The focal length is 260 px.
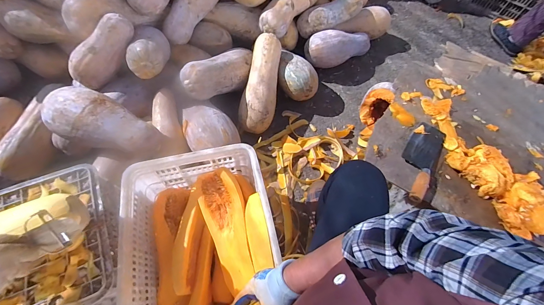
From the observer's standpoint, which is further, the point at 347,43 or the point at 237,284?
the point at 347,43

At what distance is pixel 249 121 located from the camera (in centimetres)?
102.5

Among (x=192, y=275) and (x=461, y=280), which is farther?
(x=192, y=275)

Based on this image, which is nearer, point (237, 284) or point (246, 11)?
point (237, 284)

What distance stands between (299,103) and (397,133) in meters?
0.511

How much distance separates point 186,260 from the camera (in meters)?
0.719

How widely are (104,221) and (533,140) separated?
1.243 m

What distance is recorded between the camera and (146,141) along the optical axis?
0.833 meters

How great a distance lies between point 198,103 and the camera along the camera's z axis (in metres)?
1.075

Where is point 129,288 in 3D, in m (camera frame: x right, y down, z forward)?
(-0.323, 0.309, 0.592)

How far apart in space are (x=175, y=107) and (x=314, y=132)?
23.02 inches

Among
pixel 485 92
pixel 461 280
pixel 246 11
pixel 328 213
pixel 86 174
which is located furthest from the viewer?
pixel 246 11

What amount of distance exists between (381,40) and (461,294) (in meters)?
1.433

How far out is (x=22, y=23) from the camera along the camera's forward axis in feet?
3.319

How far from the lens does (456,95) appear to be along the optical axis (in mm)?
891

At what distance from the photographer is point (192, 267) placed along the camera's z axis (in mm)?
726

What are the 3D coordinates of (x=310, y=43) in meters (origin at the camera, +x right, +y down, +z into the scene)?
(0.175, -0.501, 1.199)

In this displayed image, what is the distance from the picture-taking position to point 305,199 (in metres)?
0.977

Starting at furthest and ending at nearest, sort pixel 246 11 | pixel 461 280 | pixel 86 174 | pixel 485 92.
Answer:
pixel 246 11
pixel 485 92
pixel 86 174
pixel 461 280

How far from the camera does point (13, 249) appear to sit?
0.467 m

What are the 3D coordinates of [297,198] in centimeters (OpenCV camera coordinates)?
(9.8, 17.5, 100.1)

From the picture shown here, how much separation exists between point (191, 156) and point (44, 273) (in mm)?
406

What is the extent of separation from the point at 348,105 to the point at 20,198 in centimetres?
118.8
